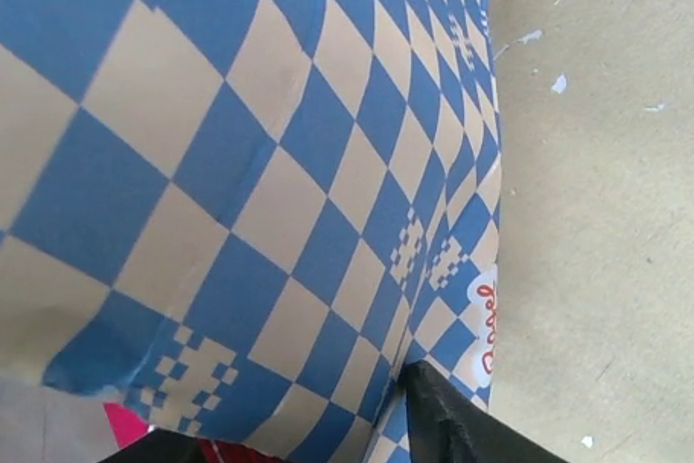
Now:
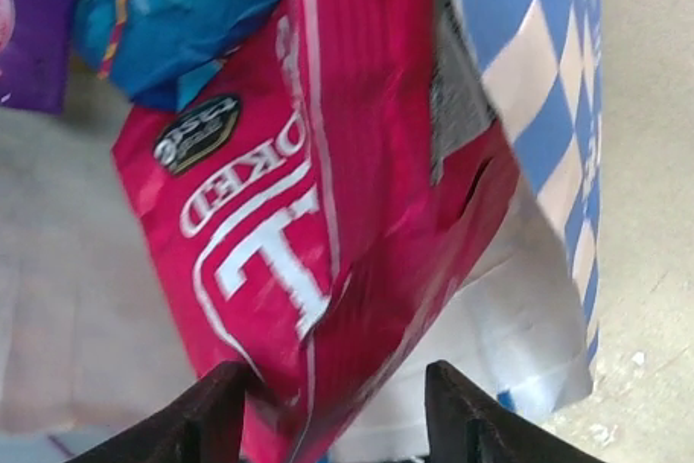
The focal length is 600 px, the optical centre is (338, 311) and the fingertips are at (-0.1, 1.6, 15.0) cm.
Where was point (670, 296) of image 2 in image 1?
[613, 384]
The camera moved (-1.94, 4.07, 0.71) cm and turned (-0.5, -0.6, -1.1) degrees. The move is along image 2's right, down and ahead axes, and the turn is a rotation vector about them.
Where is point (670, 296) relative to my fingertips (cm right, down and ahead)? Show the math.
Same point in image 1: (613, 384)
Lens distortion: small
Corrected for the turn = (613, 384) rotated by (0.5, 0.6, 1.1) degrees = (619, 384)
Shift in y = 384 - 296 = 88 px
Pixels from centre = 384 - 311 = 73 px
Depth = (focal length * move down - pixels from centre * move ahead) / shift = (600 * 4.07 - 73 * 0.71) / 88 = (2442 - 51.83) / 88 = 2390.17 / 88 = 27.2 cm
Right of the camera ~ 15.2 cm
Down from the camera ~ -0.7 cm
Offset = (right, down, depth) - fingertips = (15.2, -0.7, 27.2) - (-0.1, 1.6, 15.0) = (15.3, -2.3, 12.2) cm
Between the fingers? no
